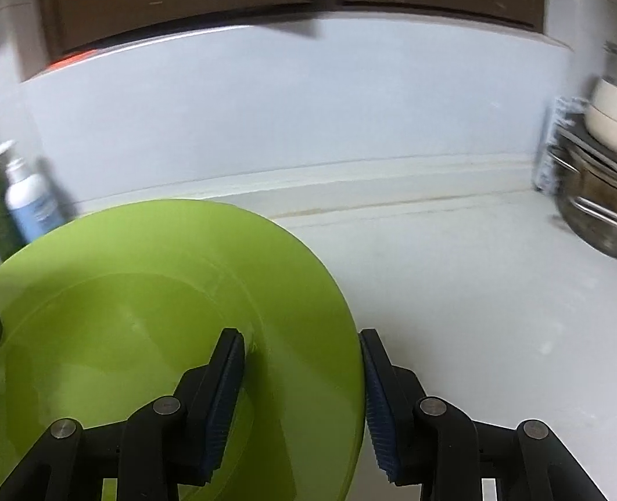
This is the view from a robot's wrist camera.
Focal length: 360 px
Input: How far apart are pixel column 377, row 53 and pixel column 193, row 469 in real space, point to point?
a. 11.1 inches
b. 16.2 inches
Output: b
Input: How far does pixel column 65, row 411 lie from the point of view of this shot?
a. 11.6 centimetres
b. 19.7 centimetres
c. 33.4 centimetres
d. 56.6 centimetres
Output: a
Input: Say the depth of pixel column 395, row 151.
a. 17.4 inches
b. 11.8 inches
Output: a
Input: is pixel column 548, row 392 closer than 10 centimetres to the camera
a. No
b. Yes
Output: a
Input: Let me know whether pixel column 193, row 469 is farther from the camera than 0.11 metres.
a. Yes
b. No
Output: b
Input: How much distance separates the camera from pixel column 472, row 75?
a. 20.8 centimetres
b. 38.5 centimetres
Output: b
